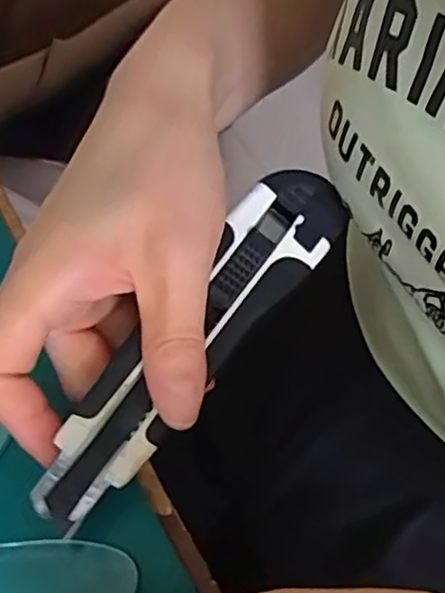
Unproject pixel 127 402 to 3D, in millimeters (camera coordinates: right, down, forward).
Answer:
(-32, 39, 218)

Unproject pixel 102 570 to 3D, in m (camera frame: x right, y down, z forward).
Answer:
(-0.040, 0.094, 0.203)

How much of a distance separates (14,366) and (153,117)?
3.73 inches

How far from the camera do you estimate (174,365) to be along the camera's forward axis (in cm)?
20.7

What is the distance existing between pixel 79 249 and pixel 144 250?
20 mm

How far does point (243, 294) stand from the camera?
234 mm

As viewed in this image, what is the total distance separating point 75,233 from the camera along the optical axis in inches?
7.97

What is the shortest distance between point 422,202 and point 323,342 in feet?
0.492

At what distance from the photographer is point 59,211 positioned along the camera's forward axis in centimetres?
21.0

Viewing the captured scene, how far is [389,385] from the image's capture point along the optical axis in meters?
0.316

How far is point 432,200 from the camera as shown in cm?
19.4

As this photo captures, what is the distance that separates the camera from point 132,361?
21.8 cm

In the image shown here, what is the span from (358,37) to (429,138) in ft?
0.142

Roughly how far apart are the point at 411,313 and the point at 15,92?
0.929 metres

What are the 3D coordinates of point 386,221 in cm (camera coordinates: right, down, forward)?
(5.8, -2.4, 21.6)

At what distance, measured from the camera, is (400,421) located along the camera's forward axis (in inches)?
12.22

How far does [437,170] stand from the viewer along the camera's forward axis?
0.631ft

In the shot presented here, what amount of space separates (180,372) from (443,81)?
0.119 metres
